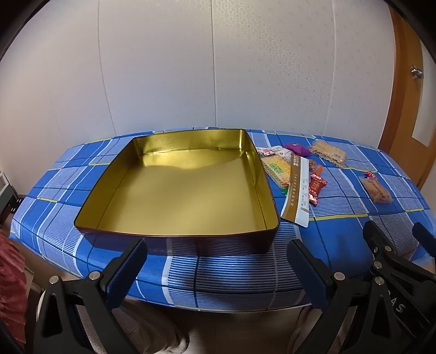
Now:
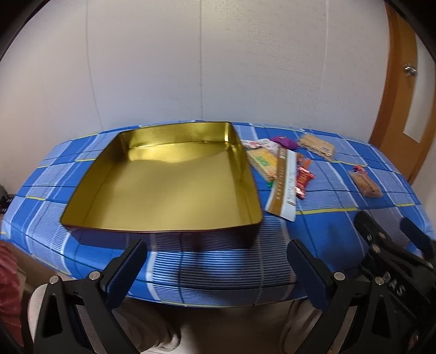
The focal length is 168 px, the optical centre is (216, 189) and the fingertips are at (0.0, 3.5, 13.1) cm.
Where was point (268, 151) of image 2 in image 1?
[281, 158]
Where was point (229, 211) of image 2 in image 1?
[244, 217]
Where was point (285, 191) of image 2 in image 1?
[298, 198]
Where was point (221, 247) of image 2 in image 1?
[236, 252]
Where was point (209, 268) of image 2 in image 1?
[224, 273]
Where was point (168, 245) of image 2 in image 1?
[184, 250]
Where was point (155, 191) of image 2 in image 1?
[170, 196]
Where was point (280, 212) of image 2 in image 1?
[295, 219]
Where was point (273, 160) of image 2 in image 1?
[287, 167]
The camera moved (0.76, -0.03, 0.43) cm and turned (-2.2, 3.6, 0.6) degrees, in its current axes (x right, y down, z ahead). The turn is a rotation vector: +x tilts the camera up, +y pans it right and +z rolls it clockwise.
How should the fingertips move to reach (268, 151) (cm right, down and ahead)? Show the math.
Same point in image 1: (281, 158)
Lens distortion: small
With the camera's turn undone = (281, 158) rotated by (2.2, -3.6, -0.6) degrees = (269, 151)
Shift in x = 269 - 268 = 1 px, too small to triangulate
Estimated depth: about 33.1 cm
Right of the camera: about 10.9 cm
Down from the camera: about -8.0 cm
From the fingertips = (right, down, depth) - fingertips = (10.9, -8.0, 33.1) - (0.0, 3.5, 13.1) = (10.9, -11.5, 20.0) cm
Between the fingers? no
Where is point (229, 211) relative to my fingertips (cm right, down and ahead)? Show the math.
Same point in image 1: (244, 217)
Lens distortion: small
With the camera's turn undone = (244, 217) rotated by (2.2, -3.6, -0.6) degrees = (233, 210)
Shift in x = 233 - 229 = 4 px, too small to triangulate
Estimated depth: about 24.5 cm
Right of the camera = (x - centre x) * depth / focal length = (229 - 216) * 24.5 / 168 = 1.9 cm
Down from the camera = (y - centre y) * depth / focal length = (211 - 189) * 24.5 / 168 = 3.2 cm
From the fingertips = (right, down, depth) - fingertips = (1.9, 3.2, 24.5) - (0.0, 3.5, 13.1) = (1.9, -0.3, 11.4) cm
Between the fingers? no
